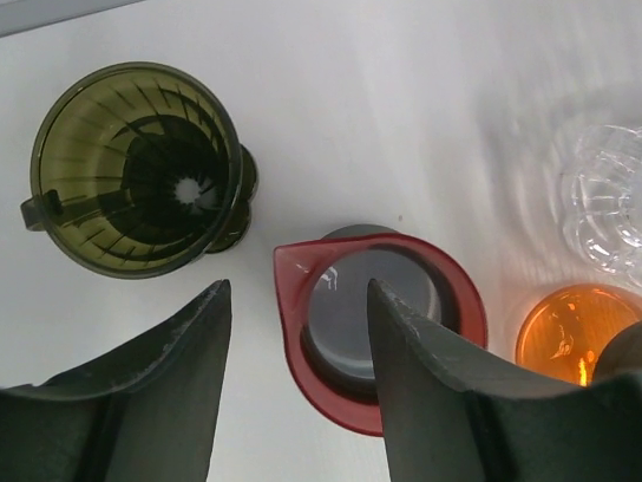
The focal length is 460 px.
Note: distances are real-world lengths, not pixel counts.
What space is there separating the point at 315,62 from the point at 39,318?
9.87 inches

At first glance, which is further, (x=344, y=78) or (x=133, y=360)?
(x=344, y=78)

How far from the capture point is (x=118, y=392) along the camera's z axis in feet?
0.199

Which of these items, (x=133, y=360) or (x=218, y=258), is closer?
(x=133, y=360)

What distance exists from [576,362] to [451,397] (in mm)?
263

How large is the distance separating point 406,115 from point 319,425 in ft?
0.671

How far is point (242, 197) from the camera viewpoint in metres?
0.291

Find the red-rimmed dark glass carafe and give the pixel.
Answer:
[345, 301]

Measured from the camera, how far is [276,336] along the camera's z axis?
11.60 inches

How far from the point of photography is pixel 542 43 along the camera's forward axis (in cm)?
29.2

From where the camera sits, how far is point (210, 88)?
0.985 feet

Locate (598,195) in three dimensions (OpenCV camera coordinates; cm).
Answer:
(17.1, -2.8, 28.8)

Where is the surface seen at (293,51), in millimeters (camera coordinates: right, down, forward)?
(-18, -124, 298)

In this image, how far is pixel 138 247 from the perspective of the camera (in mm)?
241

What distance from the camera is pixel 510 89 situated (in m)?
0.292

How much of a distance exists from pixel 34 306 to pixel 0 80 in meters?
0.157

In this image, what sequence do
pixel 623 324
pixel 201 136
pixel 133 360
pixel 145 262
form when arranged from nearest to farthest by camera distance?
pixel 133 360
pixel 145 262
pixel 201 136
pixel 623 324

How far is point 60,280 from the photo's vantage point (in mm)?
302
